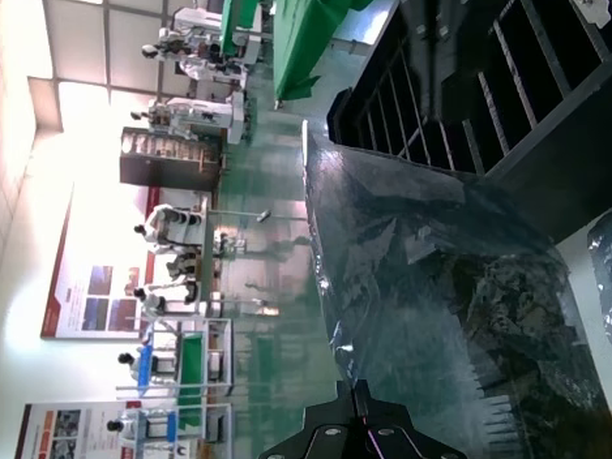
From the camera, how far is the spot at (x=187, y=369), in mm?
Roughly 6138 mm.
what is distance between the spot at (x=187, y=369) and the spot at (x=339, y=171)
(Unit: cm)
Roughly 630.5 cm.
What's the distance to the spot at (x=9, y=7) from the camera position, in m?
Roughly 6.442 m.
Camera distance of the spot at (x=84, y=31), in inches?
Roughly 268.1 in.
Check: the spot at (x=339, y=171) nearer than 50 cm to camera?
Yes.
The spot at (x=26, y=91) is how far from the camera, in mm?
Roughly 7420 mm.
